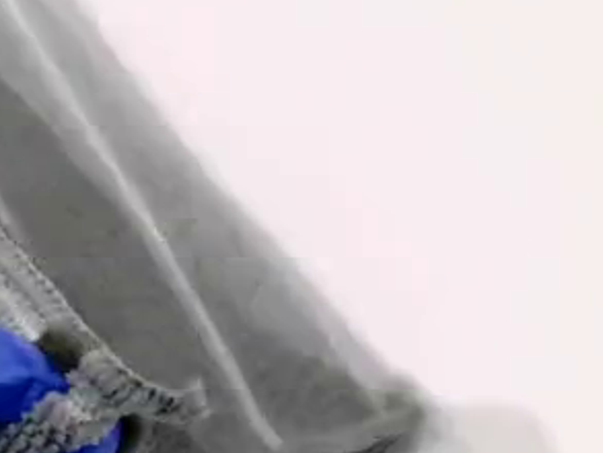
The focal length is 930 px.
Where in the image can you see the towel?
(21,138)

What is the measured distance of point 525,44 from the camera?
0.190m

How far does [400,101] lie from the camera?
0.201 m

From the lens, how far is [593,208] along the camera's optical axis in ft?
0.614

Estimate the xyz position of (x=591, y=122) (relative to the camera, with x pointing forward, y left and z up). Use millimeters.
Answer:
(186, -53, 19)

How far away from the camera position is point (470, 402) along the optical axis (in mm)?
201

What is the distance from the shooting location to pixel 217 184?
8.43 inches

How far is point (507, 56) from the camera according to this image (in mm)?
191

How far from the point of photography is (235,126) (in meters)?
0.217

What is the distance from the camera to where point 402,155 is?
7.96 inches

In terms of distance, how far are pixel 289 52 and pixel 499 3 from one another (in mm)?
45

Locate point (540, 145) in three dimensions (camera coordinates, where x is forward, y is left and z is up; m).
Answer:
(0.190, -0.045, 0.015)

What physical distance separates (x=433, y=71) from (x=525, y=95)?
1.9 centimetres

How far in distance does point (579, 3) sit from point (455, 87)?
26 millimetres

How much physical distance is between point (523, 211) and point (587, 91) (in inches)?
0.97
